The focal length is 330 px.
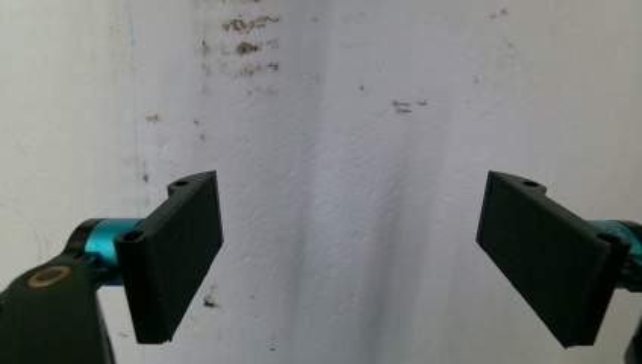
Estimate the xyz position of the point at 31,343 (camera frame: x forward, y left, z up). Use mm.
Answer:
(48, 42, -23)

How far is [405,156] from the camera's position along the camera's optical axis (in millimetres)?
161

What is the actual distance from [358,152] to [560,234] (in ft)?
0.33

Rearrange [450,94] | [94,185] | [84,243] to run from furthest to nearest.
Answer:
[94,185]
[450,94]
[84,243]

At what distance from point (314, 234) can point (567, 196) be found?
0.12 m

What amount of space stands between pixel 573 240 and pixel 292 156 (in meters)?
0.12

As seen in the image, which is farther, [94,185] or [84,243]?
[94,185]

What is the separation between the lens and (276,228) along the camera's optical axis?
17.2 centimetres

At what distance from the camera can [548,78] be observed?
15.0 cm

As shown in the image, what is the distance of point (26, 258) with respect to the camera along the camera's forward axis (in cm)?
18.9

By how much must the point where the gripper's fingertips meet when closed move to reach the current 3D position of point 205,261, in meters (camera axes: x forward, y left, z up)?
(-0.020, 0.043, -0.015)

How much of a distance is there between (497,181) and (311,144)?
9.1 cm

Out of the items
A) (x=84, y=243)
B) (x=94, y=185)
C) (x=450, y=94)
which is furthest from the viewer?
(x=94, y=185)

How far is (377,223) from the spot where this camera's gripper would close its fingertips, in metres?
0.06

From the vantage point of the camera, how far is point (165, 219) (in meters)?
0.07

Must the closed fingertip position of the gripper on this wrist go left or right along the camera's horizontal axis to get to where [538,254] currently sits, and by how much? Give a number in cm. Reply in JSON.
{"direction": "right", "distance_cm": 4.3}

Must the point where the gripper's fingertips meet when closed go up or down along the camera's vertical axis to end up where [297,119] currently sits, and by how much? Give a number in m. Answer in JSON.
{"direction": "up", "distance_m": 0.039}

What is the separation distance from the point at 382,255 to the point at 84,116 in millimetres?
174

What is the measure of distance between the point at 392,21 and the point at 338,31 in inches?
1.01

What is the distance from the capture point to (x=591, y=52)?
147 millimetres

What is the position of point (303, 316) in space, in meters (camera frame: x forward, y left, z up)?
(0.176, 0.010, -0.072)

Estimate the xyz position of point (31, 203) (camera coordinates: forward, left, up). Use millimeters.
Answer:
(184, 164, -12)

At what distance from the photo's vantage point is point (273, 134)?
165mm

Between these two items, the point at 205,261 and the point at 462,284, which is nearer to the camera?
the point at 205,261

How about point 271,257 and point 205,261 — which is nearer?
point 205,261

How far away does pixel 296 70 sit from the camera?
6.32 inches

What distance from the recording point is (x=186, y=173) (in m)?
0.17
